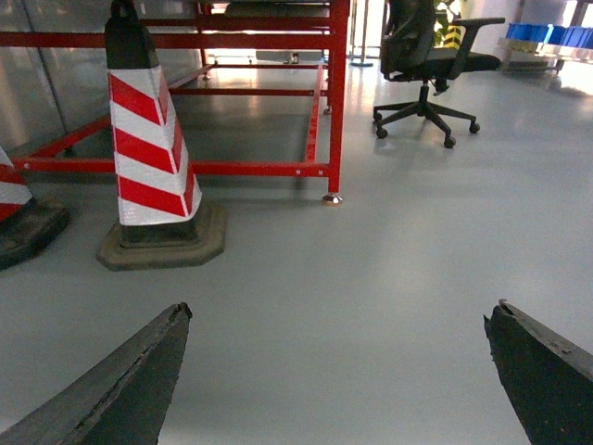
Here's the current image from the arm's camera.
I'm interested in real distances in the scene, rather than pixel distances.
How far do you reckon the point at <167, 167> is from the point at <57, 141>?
Approx. 89.7 cm

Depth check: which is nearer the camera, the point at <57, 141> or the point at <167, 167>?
The point at <167, 167>

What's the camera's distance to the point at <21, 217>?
Approx. 115.8 cm

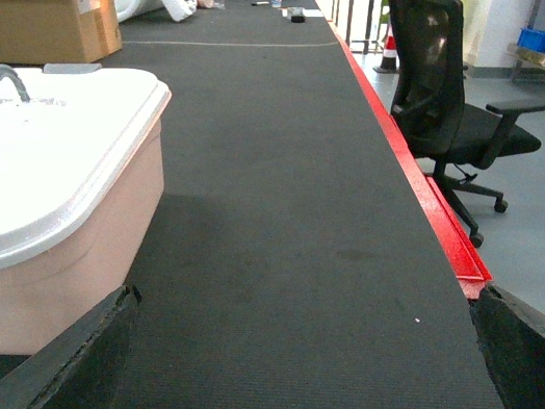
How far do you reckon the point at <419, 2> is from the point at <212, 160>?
Approx. 121.0 cm

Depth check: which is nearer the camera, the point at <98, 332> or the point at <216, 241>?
The point at <98, 332>

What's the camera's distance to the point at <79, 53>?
Approx. 114.8 cm

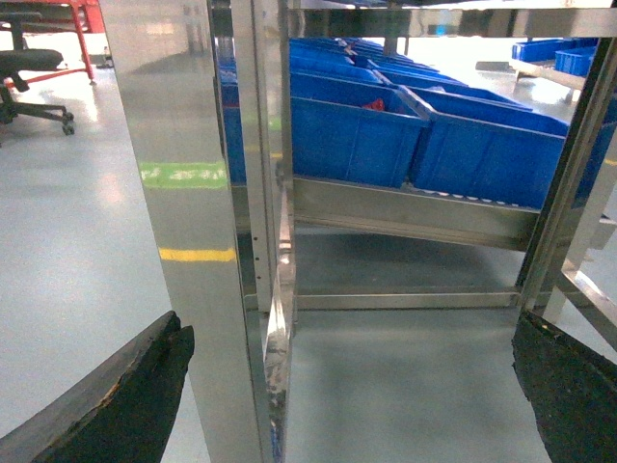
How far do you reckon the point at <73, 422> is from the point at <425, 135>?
Approx. 86.0 cm

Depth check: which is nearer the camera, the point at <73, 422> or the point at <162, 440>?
The point at <73, 422>

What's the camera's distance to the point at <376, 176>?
Approx. 85.4 cm

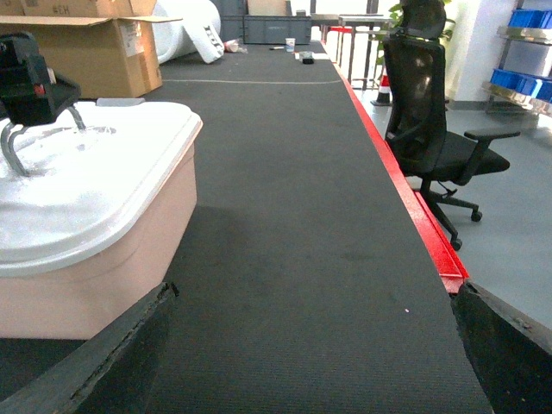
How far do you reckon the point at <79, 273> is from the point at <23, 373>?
Approx. 13.5 cm

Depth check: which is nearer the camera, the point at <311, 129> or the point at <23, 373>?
The point at <23, 373>

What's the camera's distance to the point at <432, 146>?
Approx. 157.2 cm

